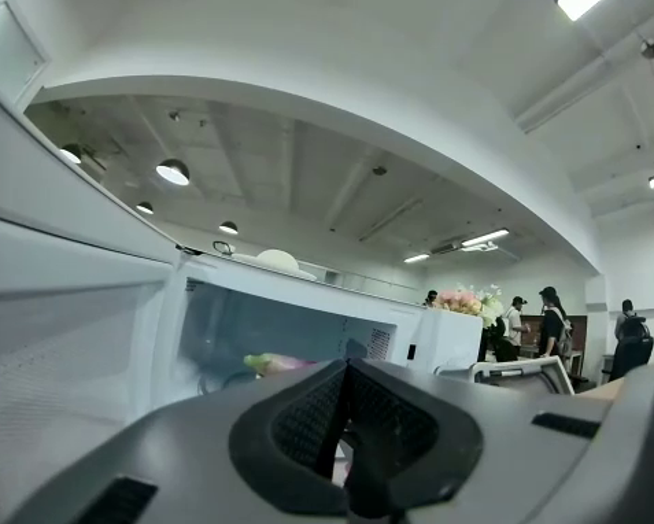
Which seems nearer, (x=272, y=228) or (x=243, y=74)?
(x=243, y=74)

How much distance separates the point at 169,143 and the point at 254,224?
270.2 centimetres

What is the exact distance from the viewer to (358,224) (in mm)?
5035

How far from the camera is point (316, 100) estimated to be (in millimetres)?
1107

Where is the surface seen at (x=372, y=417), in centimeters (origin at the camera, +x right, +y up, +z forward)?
(2.0, -7.4, 8.3)

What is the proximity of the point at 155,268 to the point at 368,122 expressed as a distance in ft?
4.771

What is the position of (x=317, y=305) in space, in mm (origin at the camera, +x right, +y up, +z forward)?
(-12, -52, 247)

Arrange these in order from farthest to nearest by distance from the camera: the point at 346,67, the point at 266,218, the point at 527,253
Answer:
the point at 266,218
the point at 527,253
the point at 346,67

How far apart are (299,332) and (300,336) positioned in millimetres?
10

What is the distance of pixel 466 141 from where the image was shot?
1.352m

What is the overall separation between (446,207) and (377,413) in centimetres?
430.0

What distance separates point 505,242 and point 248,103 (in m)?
5.110

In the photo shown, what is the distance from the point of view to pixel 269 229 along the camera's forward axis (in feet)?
17.215

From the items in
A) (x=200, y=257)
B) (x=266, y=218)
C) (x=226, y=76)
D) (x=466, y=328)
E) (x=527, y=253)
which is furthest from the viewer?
(x=266, y=218)

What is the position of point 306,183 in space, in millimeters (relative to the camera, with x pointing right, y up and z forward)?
(-431, 1602, 4034)

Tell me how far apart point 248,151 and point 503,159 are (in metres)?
3.851

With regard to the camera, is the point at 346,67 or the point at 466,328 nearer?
the point at 466,328

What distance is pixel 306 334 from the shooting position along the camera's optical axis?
47.5 centimetres

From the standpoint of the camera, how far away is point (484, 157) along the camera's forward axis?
1.373m

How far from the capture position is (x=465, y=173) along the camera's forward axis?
52.53 inches

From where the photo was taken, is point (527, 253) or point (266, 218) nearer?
point (527, 253)

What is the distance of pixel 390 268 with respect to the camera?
17.823 ft

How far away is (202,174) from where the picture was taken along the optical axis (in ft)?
13.928
